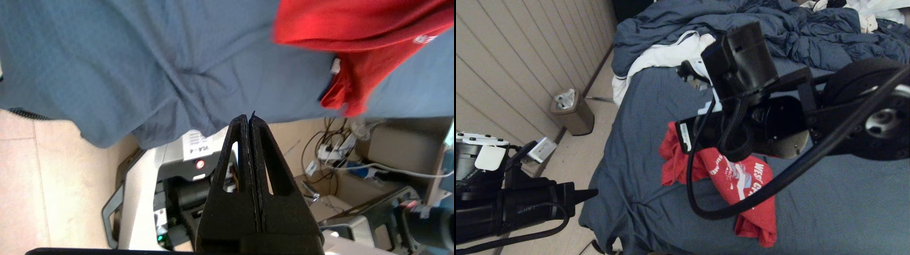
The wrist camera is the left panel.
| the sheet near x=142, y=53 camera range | 27.1 cm |
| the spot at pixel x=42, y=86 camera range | 25.7 cm |
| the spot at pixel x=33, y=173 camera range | 71.1 cm |
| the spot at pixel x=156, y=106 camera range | 29.1 cm |
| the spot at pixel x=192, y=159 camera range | 72.9 cm |
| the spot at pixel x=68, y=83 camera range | 26.0 cm |
